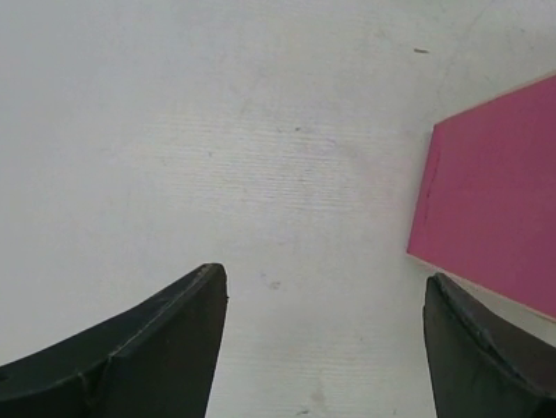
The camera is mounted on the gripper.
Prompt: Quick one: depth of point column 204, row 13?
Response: It's 47 cm away.

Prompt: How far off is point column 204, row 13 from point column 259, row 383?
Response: The distance is about 31 cm.

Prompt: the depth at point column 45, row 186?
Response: Maybe 47 cm.

